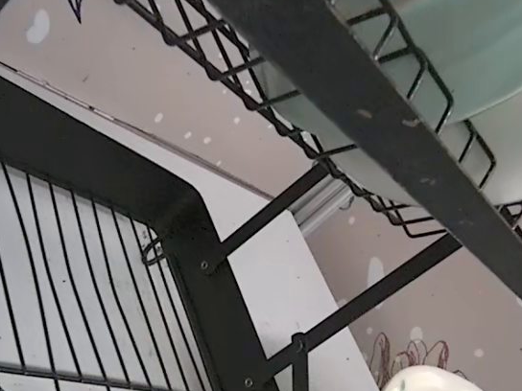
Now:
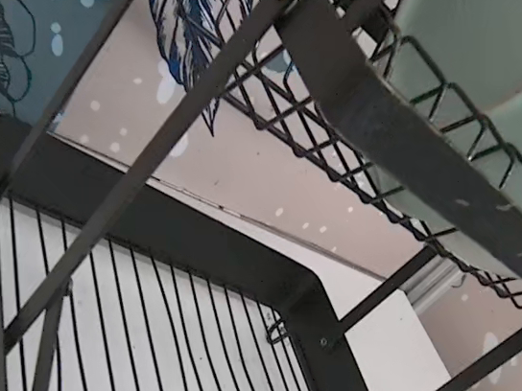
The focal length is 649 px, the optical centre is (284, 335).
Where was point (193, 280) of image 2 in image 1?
[53, 190]
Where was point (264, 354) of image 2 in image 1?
[137, 277]
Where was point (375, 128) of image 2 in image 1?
[261, 5]
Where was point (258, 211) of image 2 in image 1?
[134, 115]
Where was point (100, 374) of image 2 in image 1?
out of view
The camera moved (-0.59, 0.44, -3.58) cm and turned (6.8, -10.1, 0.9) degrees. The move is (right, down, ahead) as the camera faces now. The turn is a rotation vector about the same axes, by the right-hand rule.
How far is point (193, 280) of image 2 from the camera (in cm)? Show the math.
In image 1: (53, 190)
Lens distortion: small, but non-square pixels can throw off triangulation
Depth by eye ≈ 49.3 cm
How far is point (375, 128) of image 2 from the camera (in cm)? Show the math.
In image 1: (261, 5)
Lens distortion: small, but non-square pixels can throw off triangulation
Depth by eye ≈ 17.5 cm
